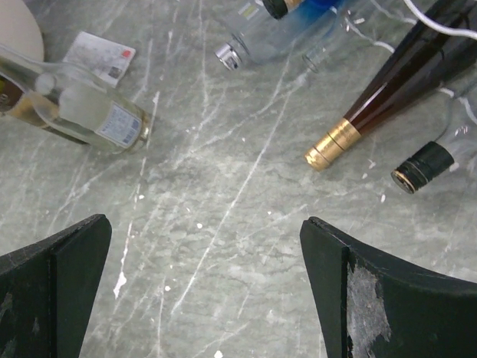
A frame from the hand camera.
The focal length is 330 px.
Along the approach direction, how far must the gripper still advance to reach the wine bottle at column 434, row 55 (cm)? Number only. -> 22.4
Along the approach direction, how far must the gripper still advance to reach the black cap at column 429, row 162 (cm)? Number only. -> 12.7
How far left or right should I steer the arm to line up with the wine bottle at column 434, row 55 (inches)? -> right by 8.6
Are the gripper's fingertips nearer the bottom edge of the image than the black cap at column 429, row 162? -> yes
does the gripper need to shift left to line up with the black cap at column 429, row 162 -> no
